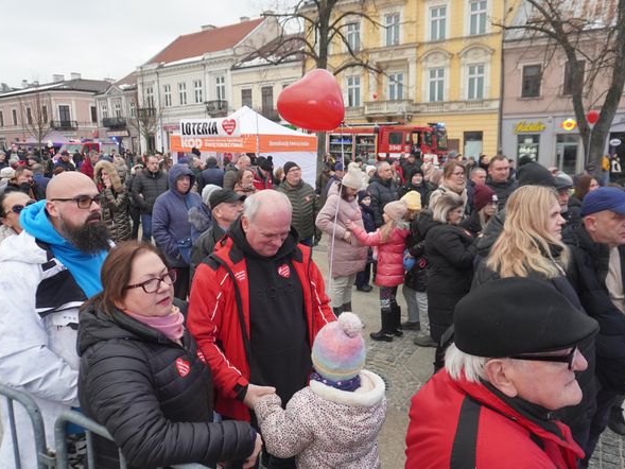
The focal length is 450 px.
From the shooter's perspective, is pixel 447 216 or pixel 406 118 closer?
pixel 447 216

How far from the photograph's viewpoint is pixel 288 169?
20.7 ft

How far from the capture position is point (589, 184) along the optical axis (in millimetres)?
5566

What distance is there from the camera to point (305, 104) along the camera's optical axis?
184 inches

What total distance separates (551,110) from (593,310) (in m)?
26.9

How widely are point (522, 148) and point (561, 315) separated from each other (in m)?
28.5

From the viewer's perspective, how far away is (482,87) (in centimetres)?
2732

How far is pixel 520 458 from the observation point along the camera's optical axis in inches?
46.8

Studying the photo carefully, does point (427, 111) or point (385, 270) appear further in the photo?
point (427, 111)

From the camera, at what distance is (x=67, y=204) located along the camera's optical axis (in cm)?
213

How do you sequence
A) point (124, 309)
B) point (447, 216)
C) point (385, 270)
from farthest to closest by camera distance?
point (385, 270) > point (447, 216) > point (124, 309)

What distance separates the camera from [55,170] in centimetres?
968

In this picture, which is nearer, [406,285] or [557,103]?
[406,285]

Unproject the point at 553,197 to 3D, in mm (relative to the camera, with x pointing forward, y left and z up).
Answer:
(2602, -1395, 212)

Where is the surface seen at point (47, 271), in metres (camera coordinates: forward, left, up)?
(1.92, 1.13, -0.16)

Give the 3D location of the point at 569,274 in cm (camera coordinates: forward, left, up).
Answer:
(265, -151, -23)

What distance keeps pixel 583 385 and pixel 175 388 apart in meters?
2.07

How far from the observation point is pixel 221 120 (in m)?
12.3

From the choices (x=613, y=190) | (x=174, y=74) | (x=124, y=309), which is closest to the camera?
(x=124, y=309)

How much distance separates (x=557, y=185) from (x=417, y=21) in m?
28.0

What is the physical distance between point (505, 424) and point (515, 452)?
0.08 m

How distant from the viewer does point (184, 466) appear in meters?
1.44

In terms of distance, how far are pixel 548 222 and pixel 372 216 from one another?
3.88m
